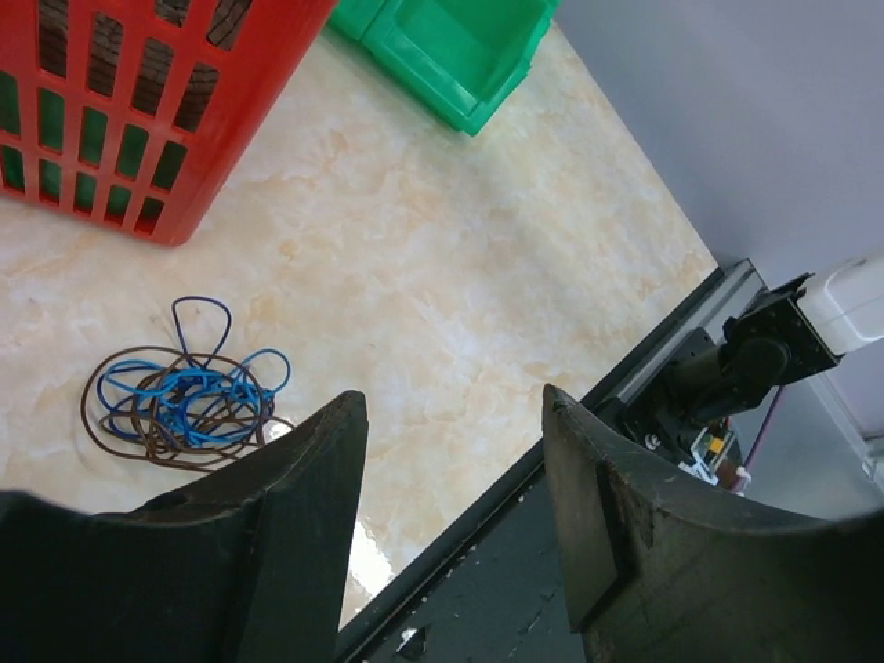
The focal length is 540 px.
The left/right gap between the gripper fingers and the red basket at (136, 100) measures 12.2 centimeters to the left.
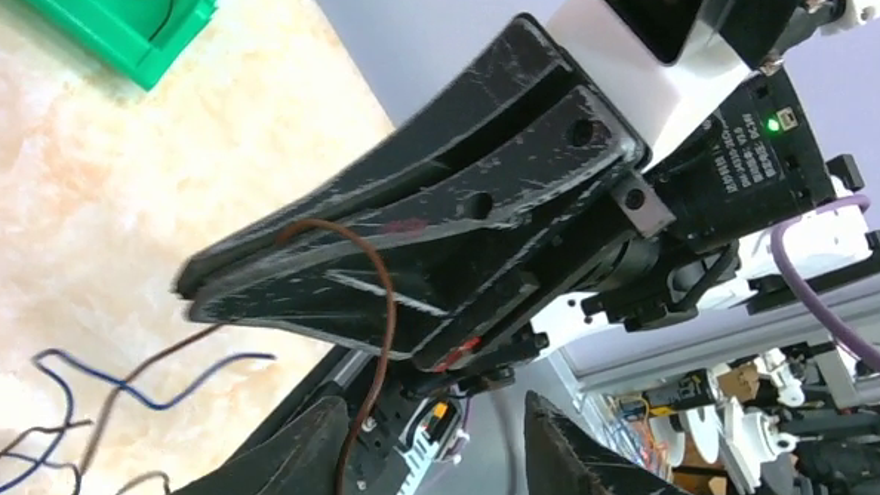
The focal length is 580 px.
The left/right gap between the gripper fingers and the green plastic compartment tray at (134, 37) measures 20.8 centimeters to the left.
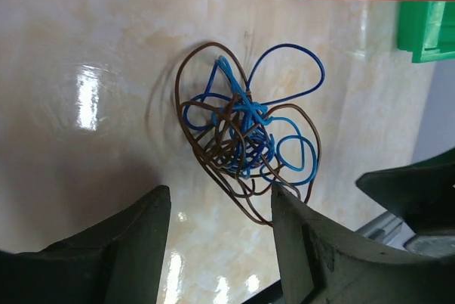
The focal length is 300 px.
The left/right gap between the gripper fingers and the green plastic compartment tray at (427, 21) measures 23.7 centimeters to the right.
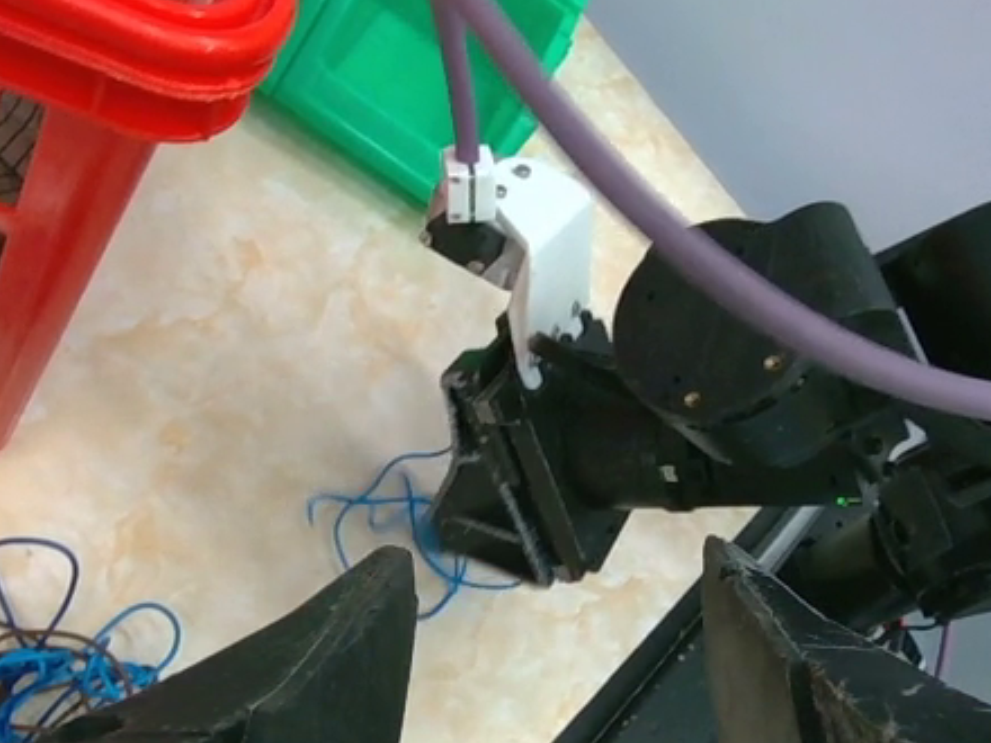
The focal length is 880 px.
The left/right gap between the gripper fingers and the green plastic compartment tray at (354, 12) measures 11.3 centimeters to the left.
